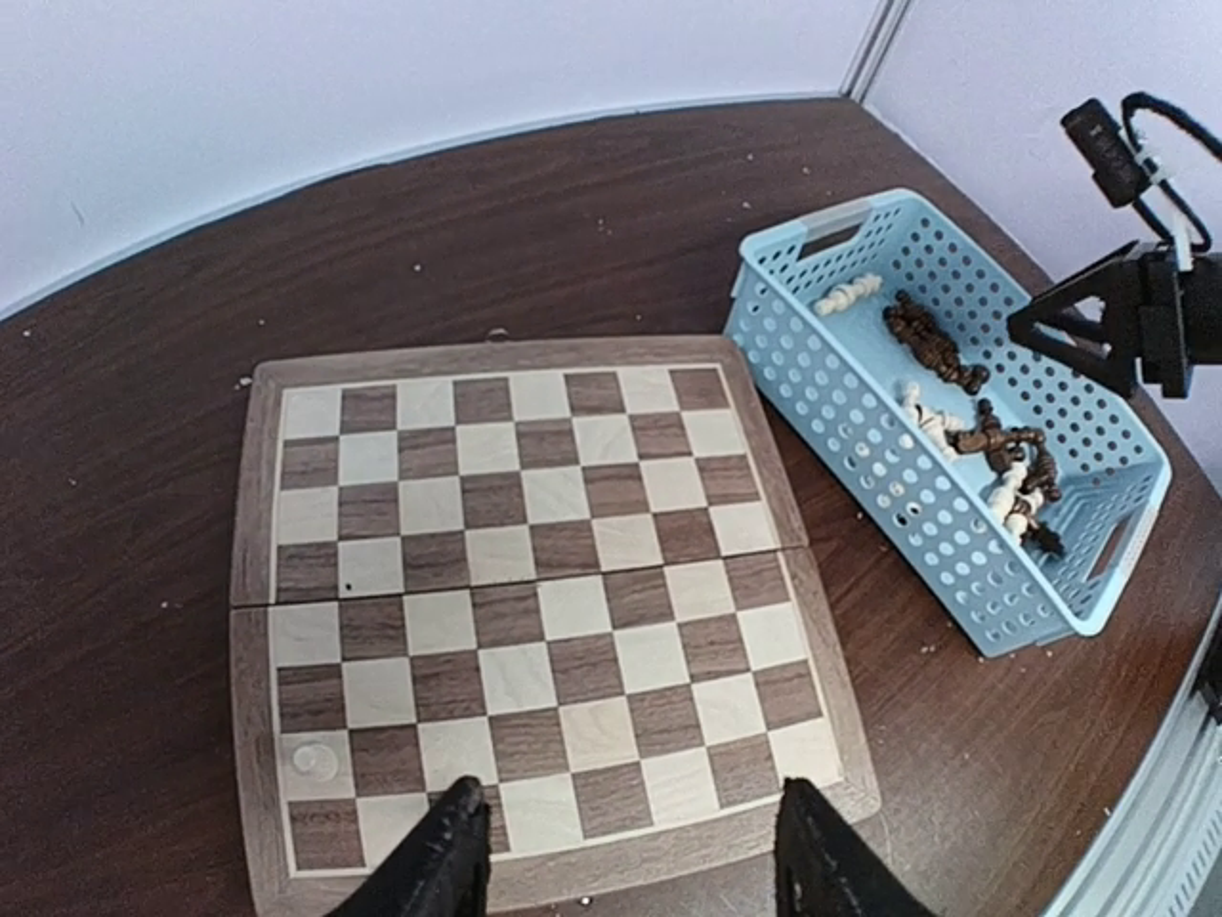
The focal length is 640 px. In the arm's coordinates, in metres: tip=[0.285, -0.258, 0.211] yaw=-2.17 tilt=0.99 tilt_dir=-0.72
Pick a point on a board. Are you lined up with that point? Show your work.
Board: at (524, 568)
Spot straight below the gripper: (557, 822)
Offset right in the picture ~ -0.020 m
Offset up in the picture ~ 0.113 m
Picture right, in the arm's axes = (cos(yaw), sin(yaw)) = (cos(-2.17), sin(-2.17)) = (-0.564, -0.826)
Picture up, in the arm's axes = (-sin(yaw), cos(yaw)) = (0.826, -0.564)
Move = offset right * picture right + offset up * picture up = -0.020 * (-0.564, -0.826) + 0.113 * (0.826, -0.564) = (0.105, -0.047) m
Goal = tip + move = (0.285, -0.258) + (0.105, -0.047) = (0.390, -0.305) m
Length of the move = sqrt(0.105**2 + (-0.047)**2) = 0.115 m
Lined up (within 0.02 m)? 0.115 >= 0.02, so no
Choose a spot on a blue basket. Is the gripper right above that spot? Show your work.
Blue basket: at (833, 373)
Spot straight below the gripper: (557, 822)
Offset right in the picture ~ 0.134 m
Offset up in the picture ~ 0.225 m
Picture right, in the arm's axes = (cos(yaw), sin(yaw)) = (cos(-2.17), sin(-2.17)) = (-0.564, -0.826)
Picture up, in the arm's axes = (-sin(yaw), cos(yaw)) = (0.826, -0.564)
Move = offset right * picture right + offset up * picture up = 0.134 * (-0.564, -0.826) + 0.225 * (0.826, -0.564) = (0.110, -0.238) m
Goal = tip + move = (0.285, -0.258) + (0.110, -0.238) = (0.395, -0.496) m
Length of the move = sqrt(0.110**2 + (-0.238)**2) = 0.262 m
Lined up (within 0.02 m)? 0.262 >= 0.02, so no
